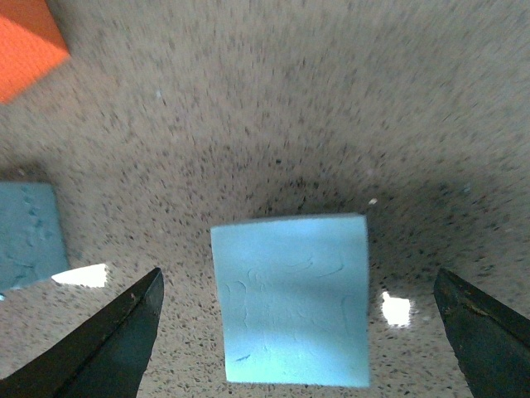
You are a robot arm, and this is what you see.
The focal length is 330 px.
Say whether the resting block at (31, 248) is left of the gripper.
Yes
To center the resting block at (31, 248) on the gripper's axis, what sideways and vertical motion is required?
0.142 m to the left, 0.046 m down
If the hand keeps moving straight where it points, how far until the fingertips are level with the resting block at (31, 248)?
0.073 m
